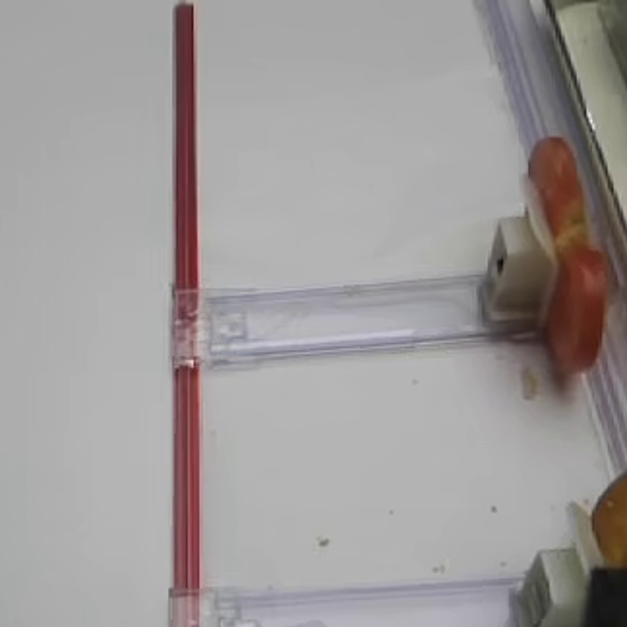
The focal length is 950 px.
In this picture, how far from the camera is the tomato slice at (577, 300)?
33.7 cm
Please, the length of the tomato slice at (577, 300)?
4.7 cm
